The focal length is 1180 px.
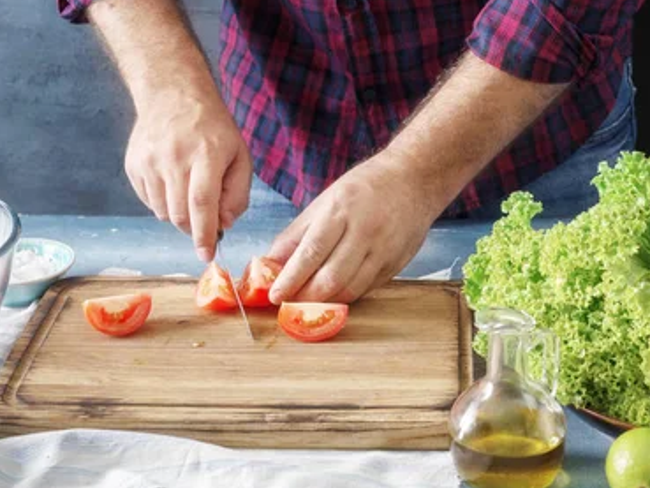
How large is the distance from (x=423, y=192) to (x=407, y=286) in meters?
0.15

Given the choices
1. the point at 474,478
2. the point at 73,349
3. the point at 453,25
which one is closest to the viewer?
the point at 474,478

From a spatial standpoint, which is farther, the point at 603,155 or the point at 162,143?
the point at 603,155

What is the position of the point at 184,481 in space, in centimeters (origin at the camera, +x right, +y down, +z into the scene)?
(-14, 24, 122)

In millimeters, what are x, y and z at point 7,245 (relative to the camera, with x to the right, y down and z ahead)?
(-384, 2, 1453)

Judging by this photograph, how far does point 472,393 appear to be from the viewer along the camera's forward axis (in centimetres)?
118

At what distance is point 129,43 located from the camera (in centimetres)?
190

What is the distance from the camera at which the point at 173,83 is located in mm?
1792

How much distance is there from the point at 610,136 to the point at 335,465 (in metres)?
1.12

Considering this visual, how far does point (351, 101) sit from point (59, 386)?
85 centimetres

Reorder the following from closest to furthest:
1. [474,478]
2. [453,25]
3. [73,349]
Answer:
[474,478], [73,349], [453,25]

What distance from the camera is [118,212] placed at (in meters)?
3.48

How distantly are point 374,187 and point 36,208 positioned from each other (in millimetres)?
2083

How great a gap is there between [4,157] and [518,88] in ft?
6.97

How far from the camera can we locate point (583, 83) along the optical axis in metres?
1.75

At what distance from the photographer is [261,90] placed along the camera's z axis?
2.18 meters

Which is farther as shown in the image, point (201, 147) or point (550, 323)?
point (201, 147)

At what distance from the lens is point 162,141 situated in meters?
1.69

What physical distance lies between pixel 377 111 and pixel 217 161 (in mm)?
491

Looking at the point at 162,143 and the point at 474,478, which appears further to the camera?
the point at 162,143

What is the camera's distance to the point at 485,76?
5.58 ft

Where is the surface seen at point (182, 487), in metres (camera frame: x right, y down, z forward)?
(-0.15, 0.25, 1.21)

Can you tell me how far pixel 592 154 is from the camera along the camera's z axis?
6.92 ft
